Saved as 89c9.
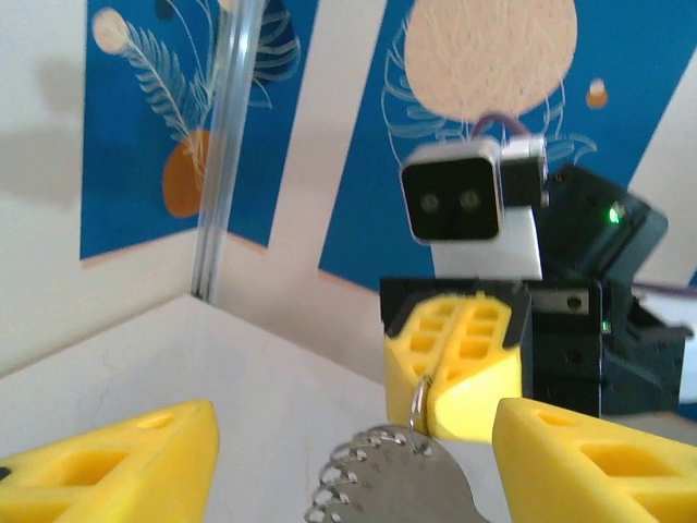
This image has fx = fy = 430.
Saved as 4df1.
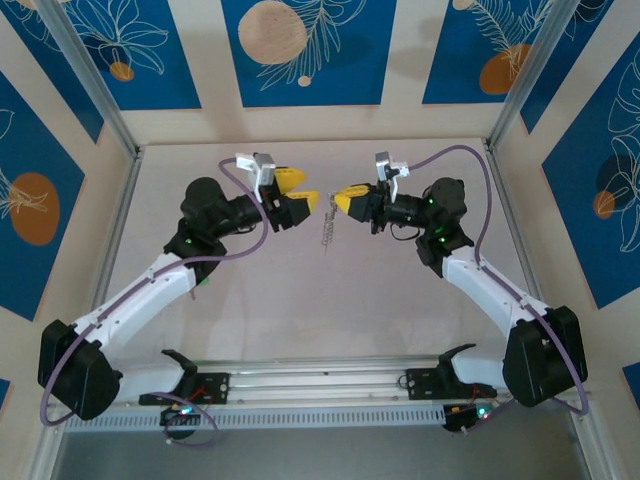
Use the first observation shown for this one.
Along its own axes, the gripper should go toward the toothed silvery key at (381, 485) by 0.8 cm to the right and 4.6 cm down.
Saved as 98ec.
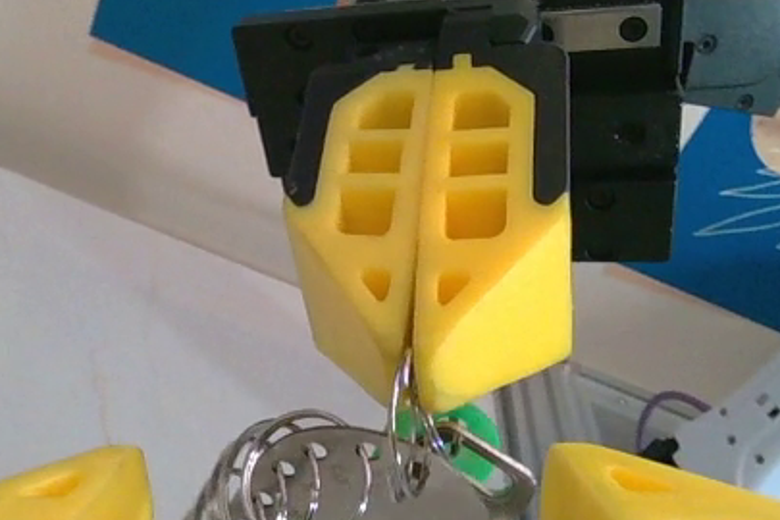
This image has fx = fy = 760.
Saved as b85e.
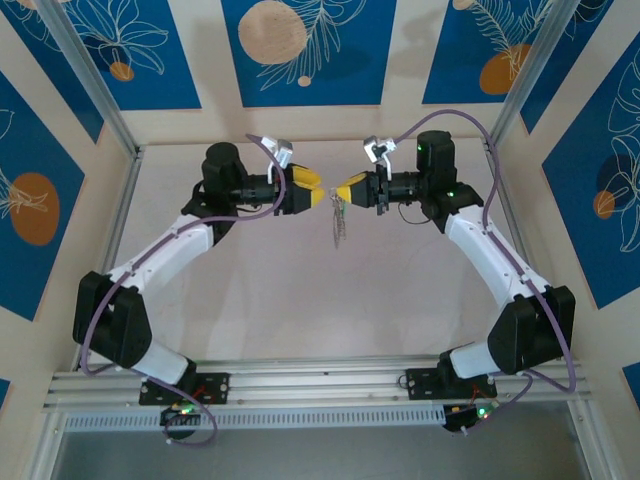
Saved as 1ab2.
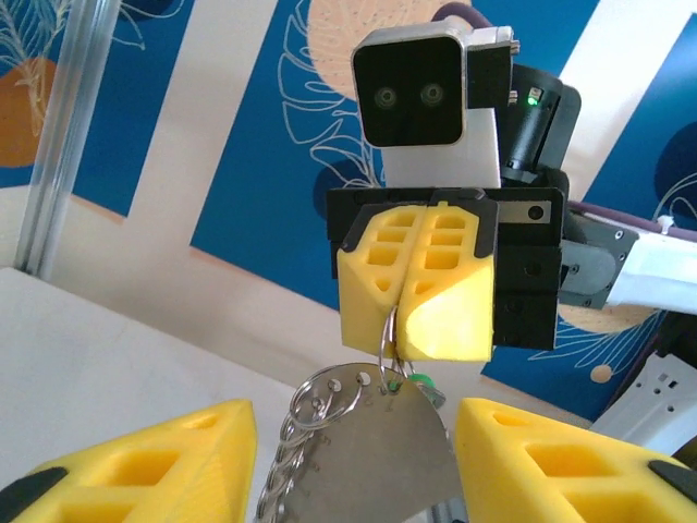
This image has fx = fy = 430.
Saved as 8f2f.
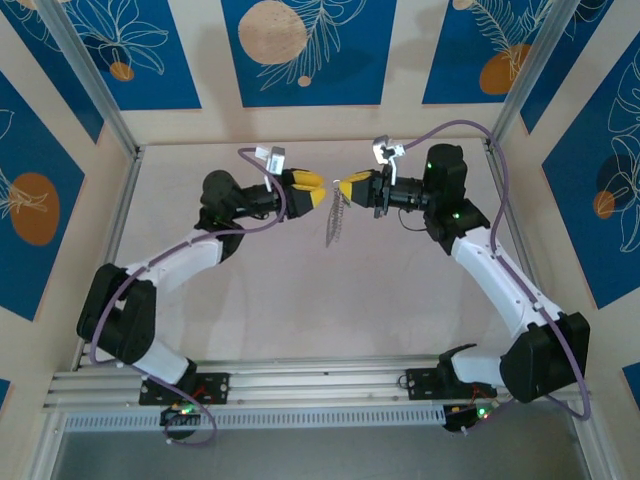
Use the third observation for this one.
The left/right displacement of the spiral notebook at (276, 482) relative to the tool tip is 1.1 cm to the left.
